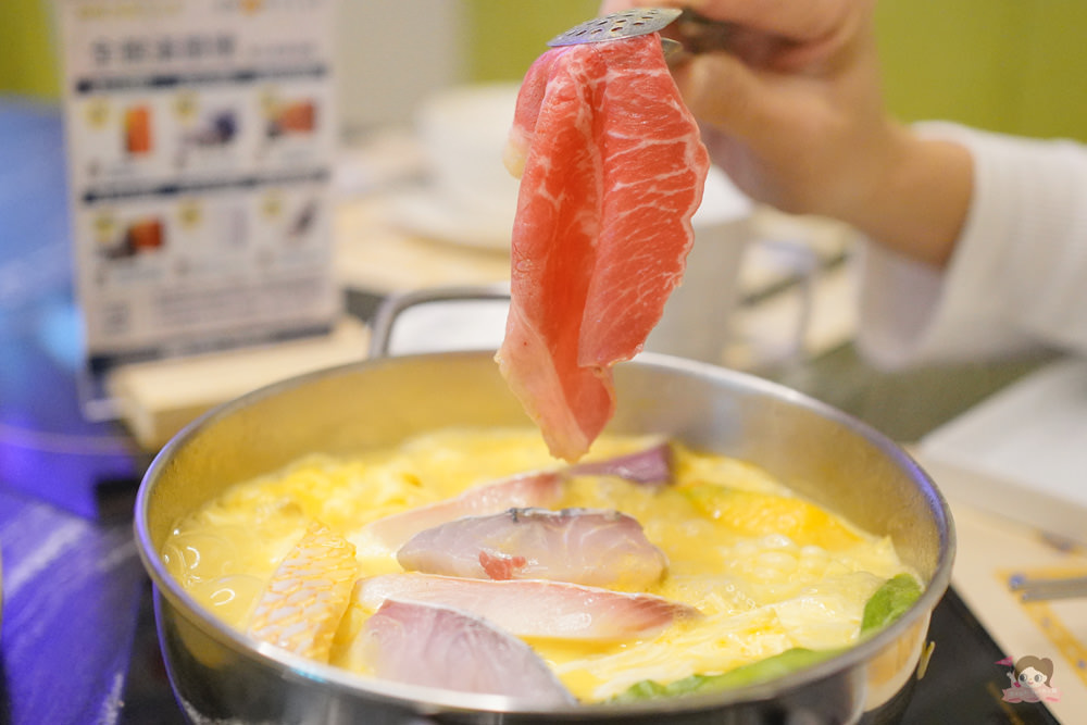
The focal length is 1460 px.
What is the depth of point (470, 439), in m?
0.543
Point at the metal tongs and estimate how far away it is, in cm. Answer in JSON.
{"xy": [651, 23], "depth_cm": 42.1}
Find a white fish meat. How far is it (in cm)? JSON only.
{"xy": [532, 605], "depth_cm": 39.9}
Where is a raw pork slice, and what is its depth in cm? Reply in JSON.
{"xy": [595, 226], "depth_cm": 42.9}
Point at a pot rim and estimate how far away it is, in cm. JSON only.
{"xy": [505, 702], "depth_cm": 32.4}
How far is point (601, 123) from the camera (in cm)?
42.3
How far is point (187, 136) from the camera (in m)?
0.636
